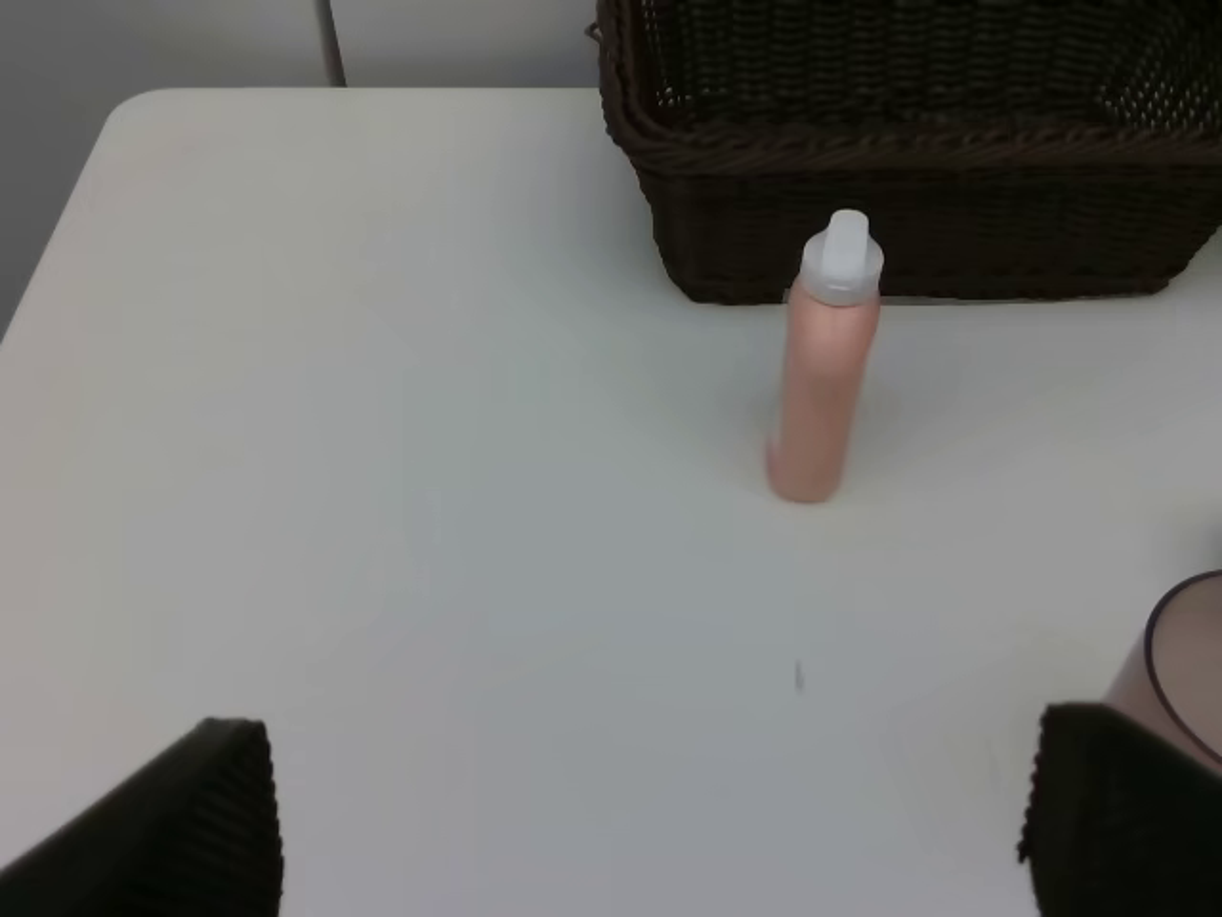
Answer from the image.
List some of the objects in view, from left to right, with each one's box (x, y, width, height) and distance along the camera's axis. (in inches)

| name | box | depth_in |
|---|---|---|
| dark brown wicker basket | [598, 0, 624, 304] | 18.0 |
| pink bottle | [768, 210, 116, 292] | 15.5 |
| pink cup | [1106, 571, 116, 203] | 12.7 |

